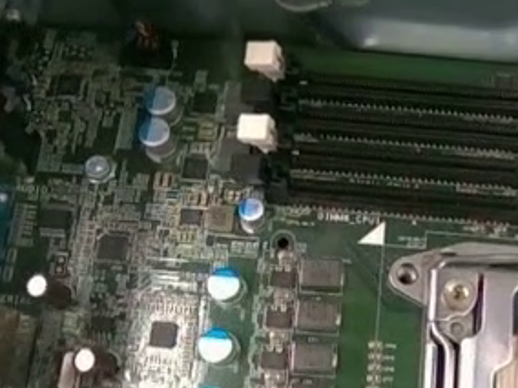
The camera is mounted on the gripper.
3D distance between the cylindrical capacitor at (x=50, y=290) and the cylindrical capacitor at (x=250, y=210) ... 5.0 cm
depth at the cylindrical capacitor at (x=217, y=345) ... 16.9 cm
